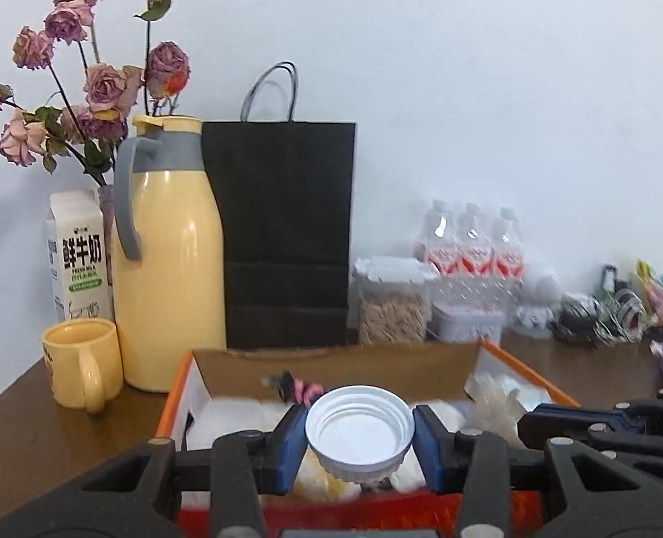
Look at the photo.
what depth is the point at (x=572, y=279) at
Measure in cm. 74.6 cm.
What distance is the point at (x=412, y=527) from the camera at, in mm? 208 mm.
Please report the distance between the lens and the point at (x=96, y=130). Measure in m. 0.442 m.
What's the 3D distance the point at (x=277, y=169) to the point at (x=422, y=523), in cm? 47.2 cm.
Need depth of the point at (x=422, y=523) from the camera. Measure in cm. 21.0 cm.
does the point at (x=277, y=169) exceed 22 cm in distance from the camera Yes.
